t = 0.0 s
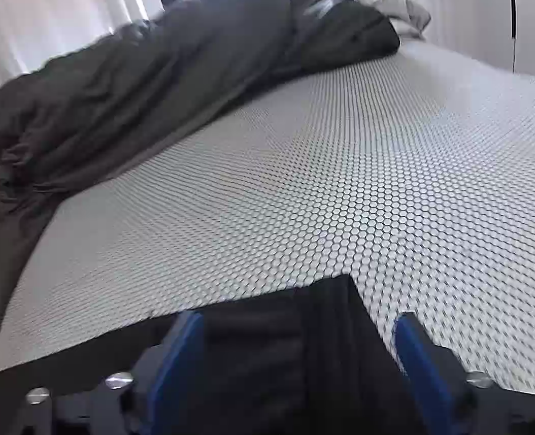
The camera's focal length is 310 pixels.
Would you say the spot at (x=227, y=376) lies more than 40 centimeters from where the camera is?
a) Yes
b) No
b)

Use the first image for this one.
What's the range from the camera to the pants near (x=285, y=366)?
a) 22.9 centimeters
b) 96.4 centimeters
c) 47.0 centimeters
a)

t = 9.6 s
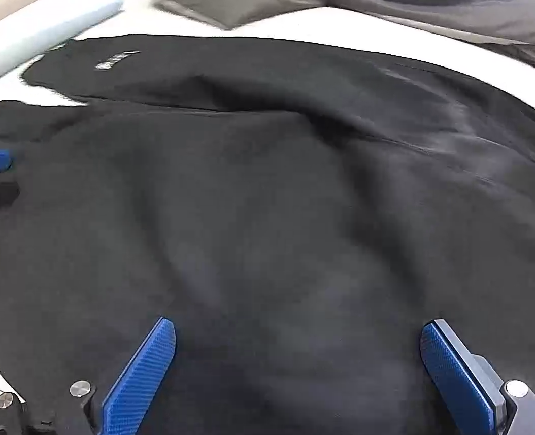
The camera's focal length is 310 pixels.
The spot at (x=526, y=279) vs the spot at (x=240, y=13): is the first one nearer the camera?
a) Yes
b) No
a)

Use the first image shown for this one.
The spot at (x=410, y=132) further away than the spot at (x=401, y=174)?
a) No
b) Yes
b)

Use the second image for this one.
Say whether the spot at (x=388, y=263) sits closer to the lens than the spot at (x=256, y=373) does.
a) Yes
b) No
b)

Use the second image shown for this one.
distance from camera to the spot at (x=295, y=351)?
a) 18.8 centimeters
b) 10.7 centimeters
b)

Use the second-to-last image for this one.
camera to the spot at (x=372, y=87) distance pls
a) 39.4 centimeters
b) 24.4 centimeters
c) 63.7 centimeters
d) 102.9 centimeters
c)

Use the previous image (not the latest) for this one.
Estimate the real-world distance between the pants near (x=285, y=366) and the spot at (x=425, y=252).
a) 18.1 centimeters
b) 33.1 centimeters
a)

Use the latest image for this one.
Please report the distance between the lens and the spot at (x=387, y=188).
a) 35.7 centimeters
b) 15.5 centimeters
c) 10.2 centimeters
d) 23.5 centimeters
b)

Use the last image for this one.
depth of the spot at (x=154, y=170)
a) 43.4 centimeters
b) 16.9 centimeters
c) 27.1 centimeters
b)

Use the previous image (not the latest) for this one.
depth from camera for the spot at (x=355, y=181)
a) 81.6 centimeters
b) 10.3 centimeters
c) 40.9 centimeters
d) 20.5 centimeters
c)

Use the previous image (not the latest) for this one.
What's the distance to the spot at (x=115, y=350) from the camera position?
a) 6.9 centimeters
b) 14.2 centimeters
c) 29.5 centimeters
c)

